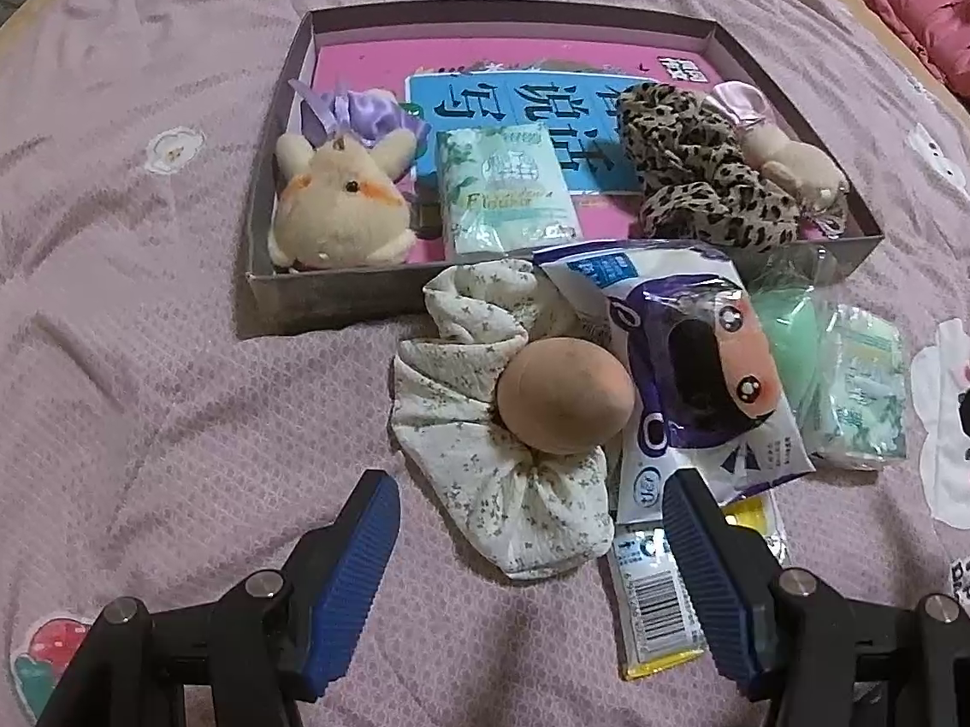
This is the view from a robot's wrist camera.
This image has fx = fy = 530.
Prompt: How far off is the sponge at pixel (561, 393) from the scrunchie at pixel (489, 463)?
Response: ~3.6 cm

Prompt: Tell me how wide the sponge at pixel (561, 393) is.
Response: ~4.2 cm

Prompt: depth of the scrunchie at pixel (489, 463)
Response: ~17.3 cm

